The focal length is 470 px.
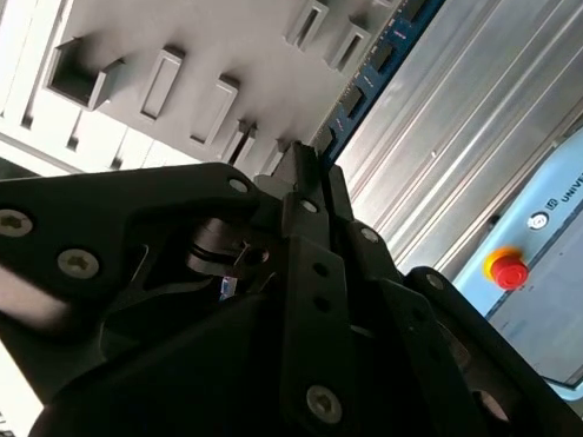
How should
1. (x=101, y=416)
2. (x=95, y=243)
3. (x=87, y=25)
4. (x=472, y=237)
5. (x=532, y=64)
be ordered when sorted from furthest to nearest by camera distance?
(x=472, y=237), (x=532, y=64), (x=87, y=25), (x=95, y=243), (x=101, y=416)

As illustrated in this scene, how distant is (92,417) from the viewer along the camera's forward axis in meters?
0.06

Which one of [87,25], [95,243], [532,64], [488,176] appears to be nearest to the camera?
[95,243]

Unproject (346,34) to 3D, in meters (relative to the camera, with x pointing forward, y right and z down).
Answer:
(0.334, 0.040, -0.132)

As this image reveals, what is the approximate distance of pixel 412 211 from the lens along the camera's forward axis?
0.44 metres

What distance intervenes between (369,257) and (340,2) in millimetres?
277

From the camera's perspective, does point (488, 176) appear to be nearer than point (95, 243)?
No

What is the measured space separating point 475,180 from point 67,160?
0.36 metres

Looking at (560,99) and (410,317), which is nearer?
(410,317)

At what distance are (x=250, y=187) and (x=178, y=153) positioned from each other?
0.30m

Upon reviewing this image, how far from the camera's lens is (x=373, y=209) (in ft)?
1.43

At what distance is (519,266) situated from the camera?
40.2cm

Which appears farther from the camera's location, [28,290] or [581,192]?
[581,192]

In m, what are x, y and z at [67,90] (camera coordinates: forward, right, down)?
(0.333, -0.163, -0.094)

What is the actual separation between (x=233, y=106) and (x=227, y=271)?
282 mm

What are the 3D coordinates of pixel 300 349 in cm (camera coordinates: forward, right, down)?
(7.7, 0.2, 2.1)

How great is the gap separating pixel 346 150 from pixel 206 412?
0.35 meters

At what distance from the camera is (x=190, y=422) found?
0.204ft

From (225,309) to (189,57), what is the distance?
311 mm

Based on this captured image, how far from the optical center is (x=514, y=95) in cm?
38.8

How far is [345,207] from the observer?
0.472ft

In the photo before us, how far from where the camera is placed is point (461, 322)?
0.371 ft

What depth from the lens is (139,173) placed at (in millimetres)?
102
